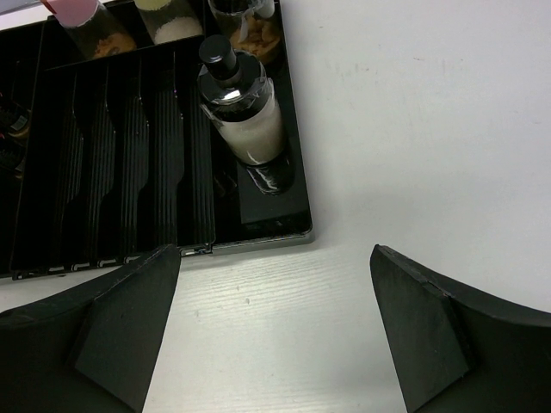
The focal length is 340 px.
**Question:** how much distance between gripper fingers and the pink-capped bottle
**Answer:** 0.379 meters

